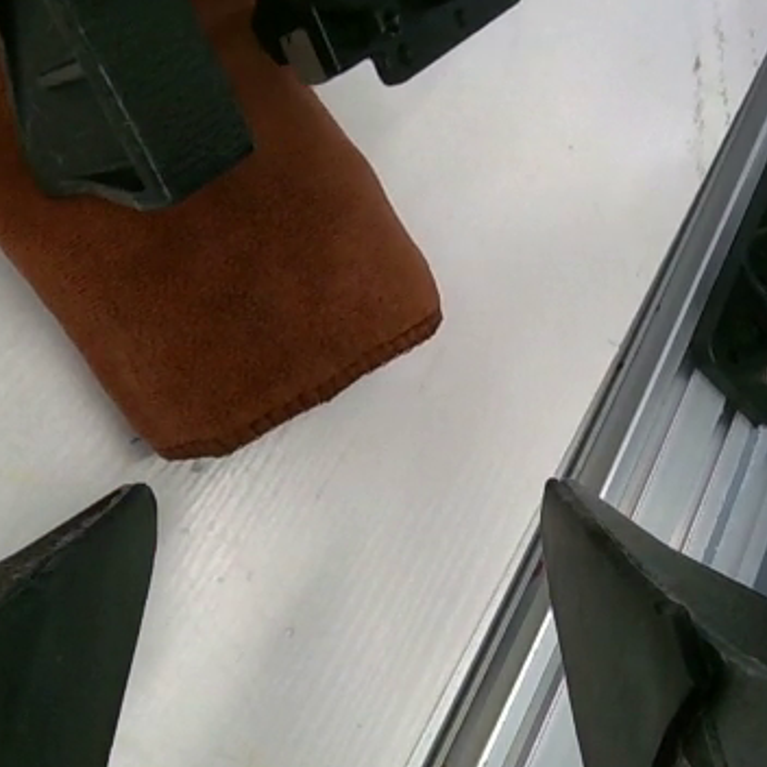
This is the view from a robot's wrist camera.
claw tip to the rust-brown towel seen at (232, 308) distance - 7.5 cm
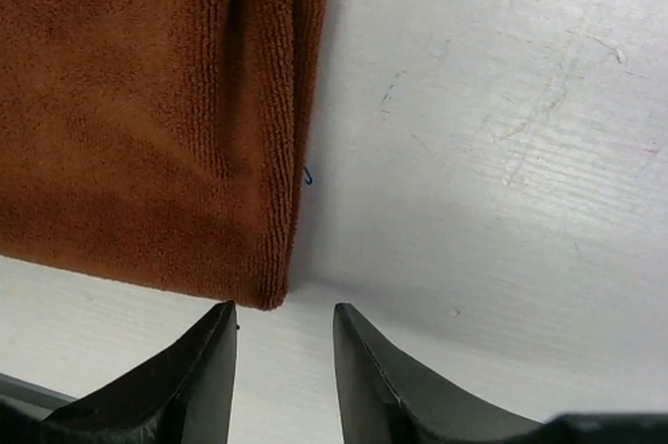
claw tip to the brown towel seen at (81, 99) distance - 8.3 cm
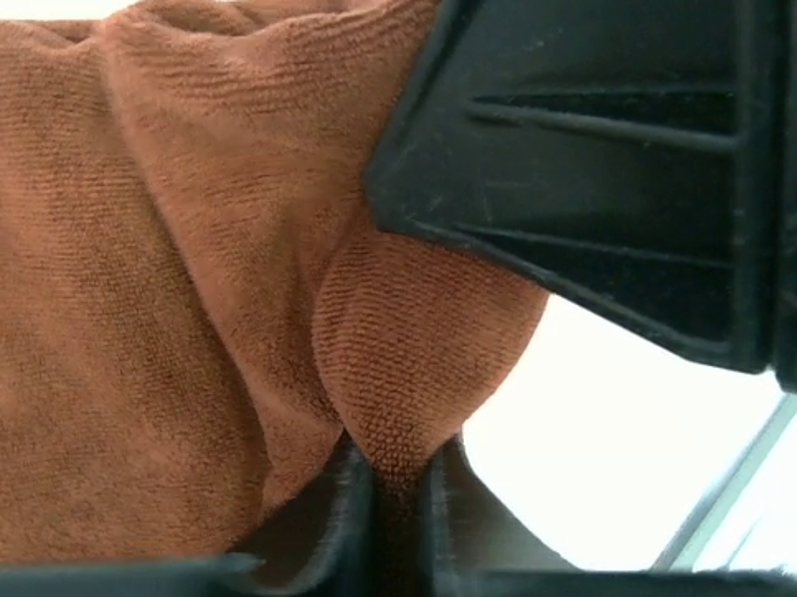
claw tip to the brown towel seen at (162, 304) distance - 6.0 cm
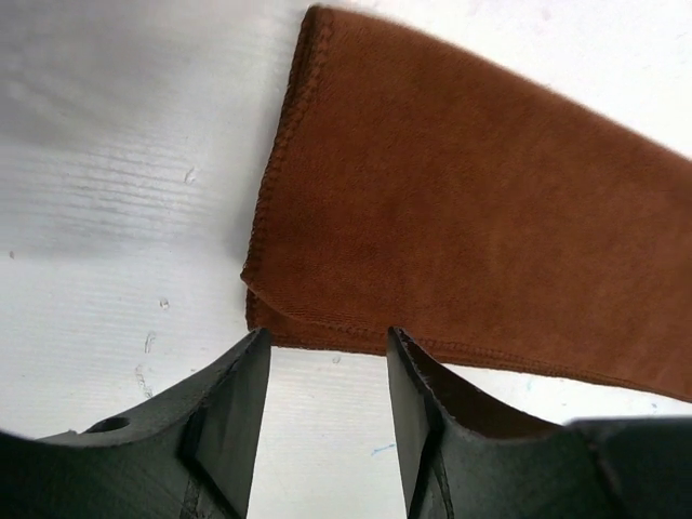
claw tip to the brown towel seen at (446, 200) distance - 9.4 cm
